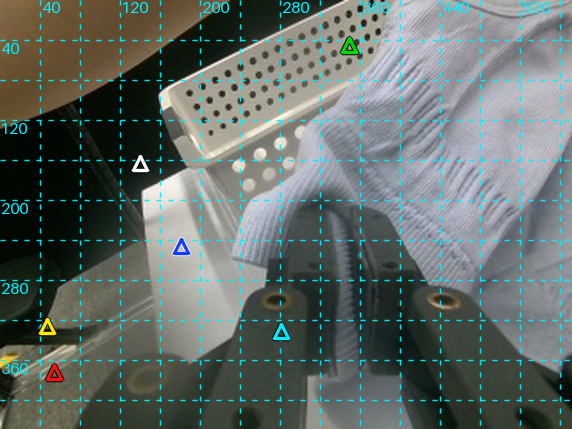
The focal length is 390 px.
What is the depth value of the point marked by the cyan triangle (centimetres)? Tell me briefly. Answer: 6.4 centimetres.
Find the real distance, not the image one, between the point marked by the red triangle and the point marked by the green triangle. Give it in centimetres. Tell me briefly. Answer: About 142.4 centimetres, straight-line.
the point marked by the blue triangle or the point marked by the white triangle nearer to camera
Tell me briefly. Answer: The point marked by the blue triangle.
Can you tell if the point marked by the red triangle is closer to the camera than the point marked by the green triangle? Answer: no
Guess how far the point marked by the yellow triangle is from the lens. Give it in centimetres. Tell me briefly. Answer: Around 153.7 centimetres.
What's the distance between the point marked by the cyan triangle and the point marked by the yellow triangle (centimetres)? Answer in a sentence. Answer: My estimate is 178.8 centimetres.
